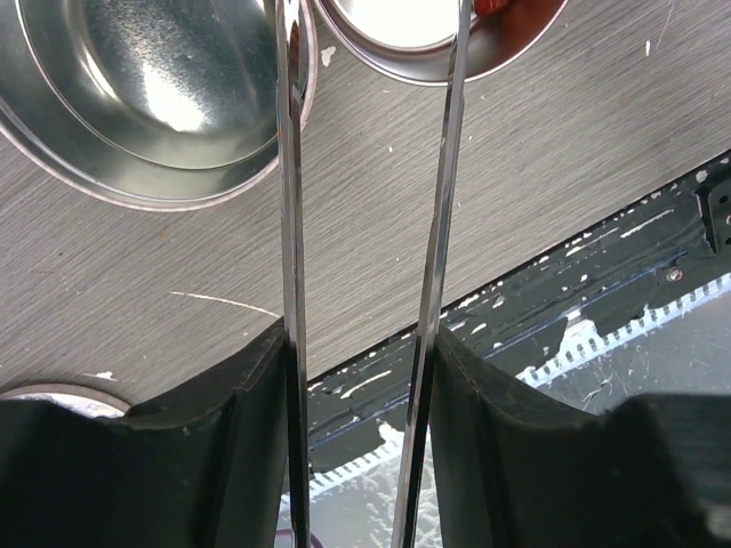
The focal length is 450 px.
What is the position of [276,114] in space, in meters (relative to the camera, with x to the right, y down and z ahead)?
(-0.049, -0.089, 0.246)

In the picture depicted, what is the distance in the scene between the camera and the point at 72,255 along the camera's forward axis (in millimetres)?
281

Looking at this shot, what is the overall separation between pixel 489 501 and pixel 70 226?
0.953 feet

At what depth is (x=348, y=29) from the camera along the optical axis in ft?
0.72

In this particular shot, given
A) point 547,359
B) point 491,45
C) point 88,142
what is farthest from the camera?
point 547,359

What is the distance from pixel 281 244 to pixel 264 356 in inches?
7.50

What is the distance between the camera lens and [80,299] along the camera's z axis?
29.9cm

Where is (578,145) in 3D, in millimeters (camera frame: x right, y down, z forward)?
(135, -83, 284)

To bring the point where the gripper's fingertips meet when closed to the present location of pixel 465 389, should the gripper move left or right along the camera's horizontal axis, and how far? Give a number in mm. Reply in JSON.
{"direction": "right", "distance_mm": 22}

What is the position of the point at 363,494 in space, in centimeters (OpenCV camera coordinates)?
(-0.2, 22.5, 45.8)

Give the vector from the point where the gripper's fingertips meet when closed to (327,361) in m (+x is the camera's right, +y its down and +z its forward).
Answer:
(-0.029, 0.051, 0.207)

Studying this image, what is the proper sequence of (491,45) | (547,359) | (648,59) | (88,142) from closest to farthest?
(491,45), (88,142), (648,59), (547,359)

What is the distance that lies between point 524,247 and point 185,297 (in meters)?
0.24

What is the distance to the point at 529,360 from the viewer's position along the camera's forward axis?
15.00 inches

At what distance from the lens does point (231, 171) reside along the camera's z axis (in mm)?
241

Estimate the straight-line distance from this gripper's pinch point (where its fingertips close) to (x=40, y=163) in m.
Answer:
0.15

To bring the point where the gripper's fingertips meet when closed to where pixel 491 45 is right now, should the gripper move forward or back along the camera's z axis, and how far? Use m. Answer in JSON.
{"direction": "forward", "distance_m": 0.058}

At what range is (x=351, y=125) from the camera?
10.21 inches

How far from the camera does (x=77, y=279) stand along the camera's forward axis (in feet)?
0.95

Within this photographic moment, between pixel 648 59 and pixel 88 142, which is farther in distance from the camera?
pixel 648 59

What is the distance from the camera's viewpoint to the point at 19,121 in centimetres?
18.9

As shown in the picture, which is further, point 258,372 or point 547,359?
point 547,359

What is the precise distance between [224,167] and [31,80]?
0.10 metres

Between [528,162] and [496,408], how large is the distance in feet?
0.81

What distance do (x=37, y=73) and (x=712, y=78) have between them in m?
0.38

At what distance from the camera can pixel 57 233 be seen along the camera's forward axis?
0.27 meters

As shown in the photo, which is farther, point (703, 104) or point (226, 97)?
point (703, 104)
